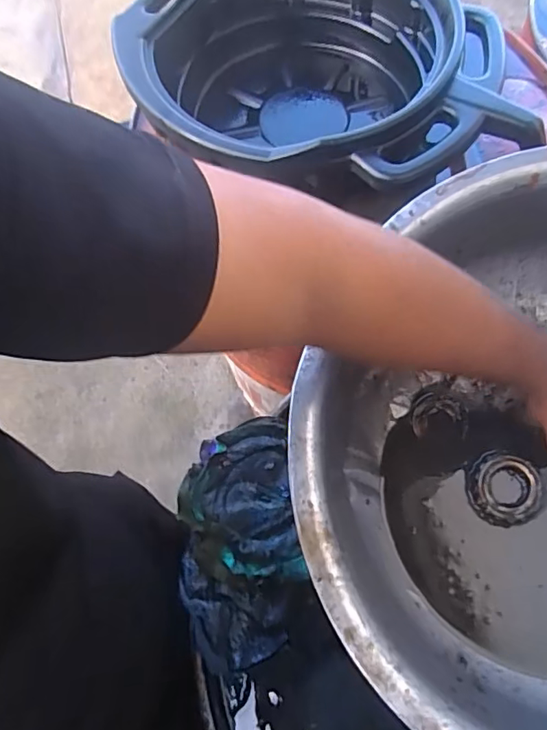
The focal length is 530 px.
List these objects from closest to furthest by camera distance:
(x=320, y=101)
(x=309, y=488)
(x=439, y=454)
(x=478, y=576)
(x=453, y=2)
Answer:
(x=309, y=488) → (x=478, y=576) → (x=439, y=454) → (x=453, y=2) → (x=320, y=101)

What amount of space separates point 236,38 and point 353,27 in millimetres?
167

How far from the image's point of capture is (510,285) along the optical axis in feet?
1.797

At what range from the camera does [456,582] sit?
1.517 ft

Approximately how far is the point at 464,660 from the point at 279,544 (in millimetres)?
191

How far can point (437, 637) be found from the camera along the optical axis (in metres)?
0.432

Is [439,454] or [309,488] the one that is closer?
[309,488]

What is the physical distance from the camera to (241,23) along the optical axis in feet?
2.520

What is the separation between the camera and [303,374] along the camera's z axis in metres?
0.421

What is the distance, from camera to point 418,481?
1.680ft

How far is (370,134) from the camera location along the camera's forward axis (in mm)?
531

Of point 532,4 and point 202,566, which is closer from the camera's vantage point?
point 202,566

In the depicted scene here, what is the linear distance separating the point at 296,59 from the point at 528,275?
1.637ft

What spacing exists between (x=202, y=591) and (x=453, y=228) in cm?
39.8

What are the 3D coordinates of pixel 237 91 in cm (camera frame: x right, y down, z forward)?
(-3.8, -36.6, 74.5)

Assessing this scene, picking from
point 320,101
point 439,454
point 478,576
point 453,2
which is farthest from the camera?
point 320,101

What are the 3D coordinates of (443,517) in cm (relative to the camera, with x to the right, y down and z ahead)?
(17.0, 15.0, 49.1)

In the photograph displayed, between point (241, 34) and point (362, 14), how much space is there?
17.2 centimetres

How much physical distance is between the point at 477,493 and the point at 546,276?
24.9 centimetres

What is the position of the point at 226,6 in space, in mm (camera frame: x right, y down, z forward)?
(-53, -482, 755)

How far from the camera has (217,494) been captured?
49.3 centimetres

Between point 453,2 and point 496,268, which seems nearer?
point 496,268

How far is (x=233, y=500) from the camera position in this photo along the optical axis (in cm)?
49.6
